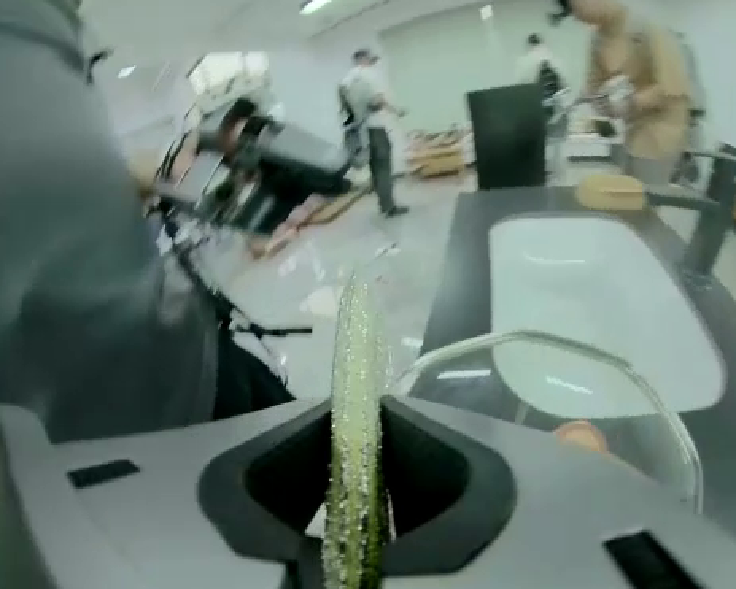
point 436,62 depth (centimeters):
291.5
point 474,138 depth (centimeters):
96.0
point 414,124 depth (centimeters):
383.5
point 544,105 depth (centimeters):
71.8
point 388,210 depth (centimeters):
277.1
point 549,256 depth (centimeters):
44.1
